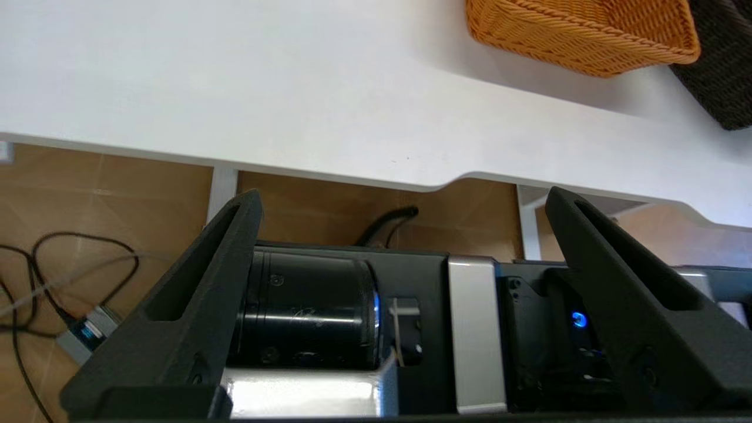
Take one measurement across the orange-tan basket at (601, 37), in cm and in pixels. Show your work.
Physical size ≈ 26.5 cm
Edges: (476, 38), (697, 38)
Size in the image = 697 − 476 = 221 px
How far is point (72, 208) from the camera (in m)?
0.860
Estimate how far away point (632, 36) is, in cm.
40.7
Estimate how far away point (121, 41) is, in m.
0.317
